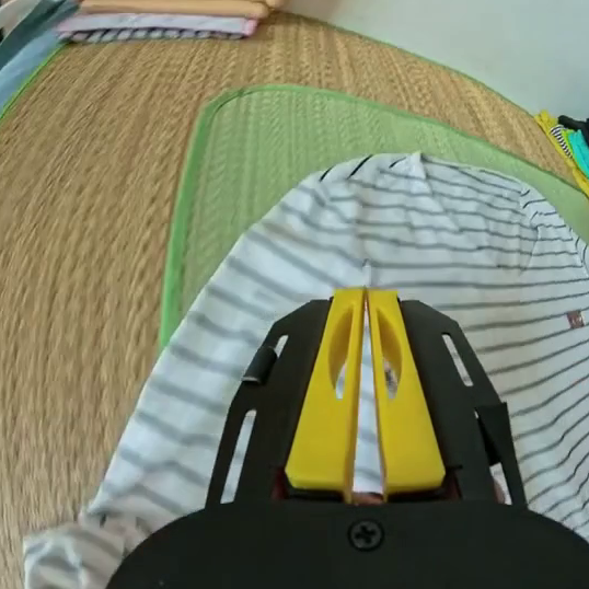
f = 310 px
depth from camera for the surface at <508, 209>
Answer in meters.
0.34 meters

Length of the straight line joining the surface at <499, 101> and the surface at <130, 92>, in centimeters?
74 centimeters

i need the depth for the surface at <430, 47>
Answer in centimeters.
48 centimeters

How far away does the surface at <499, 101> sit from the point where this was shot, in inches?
21 inches

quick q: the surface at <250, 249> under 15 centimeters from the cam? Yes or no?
no

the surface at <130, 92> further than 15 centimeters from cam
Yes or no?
yes

